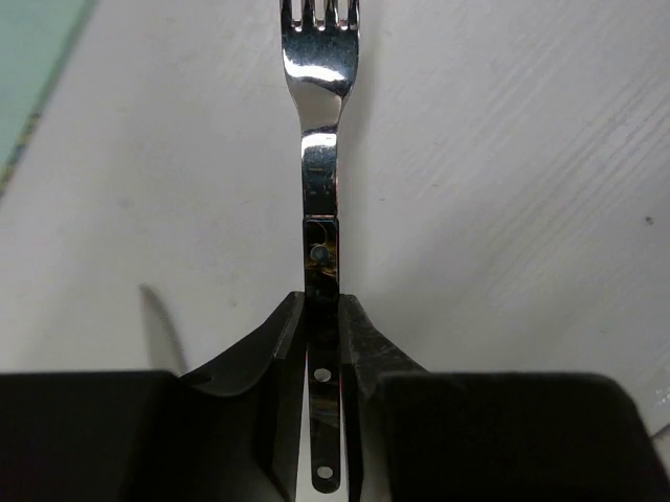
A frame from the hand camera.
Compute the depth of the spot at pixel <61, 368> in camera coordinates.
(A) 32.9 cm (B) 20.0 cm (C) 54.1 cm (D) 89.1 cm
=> (B) 20.0 cm
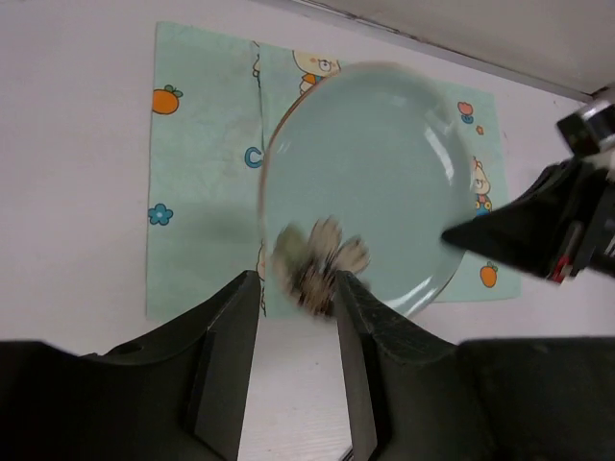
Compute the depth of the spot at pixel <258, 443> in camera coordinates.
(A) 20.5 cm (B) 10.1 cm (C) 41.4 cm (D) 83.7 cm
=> (C) 41.4 cm
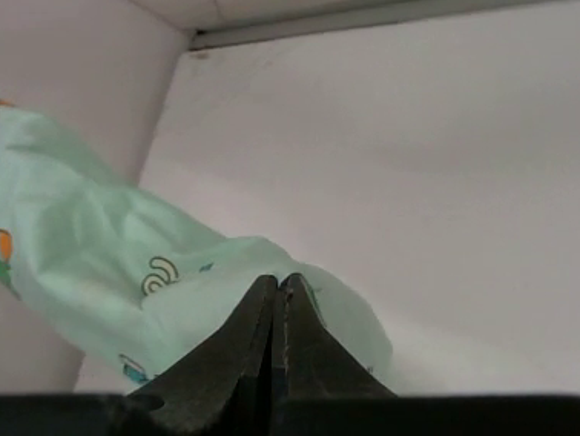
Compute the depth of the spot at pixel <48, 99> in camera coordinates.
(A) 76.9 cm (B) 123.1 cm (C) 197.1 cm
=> (A) 76.9 cm
